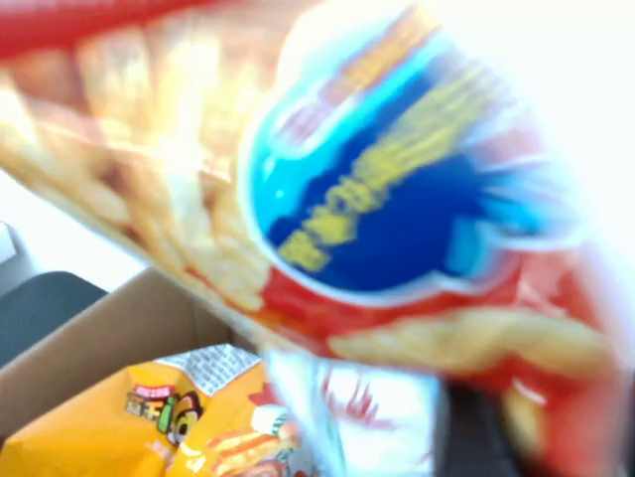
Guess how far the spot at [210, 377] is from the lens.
Around 333 mm
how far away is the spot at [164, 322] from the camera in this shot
Around 393 mm
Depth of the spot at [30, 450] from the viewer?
Around 274 mm
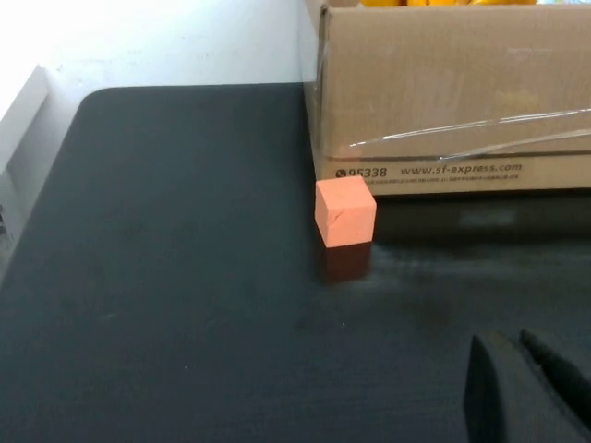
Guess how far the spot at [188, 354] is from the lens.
Around 340 mm
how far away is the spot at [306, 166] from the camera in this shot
Around 494 mm
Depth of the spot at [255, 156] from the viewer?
Around 508 mm
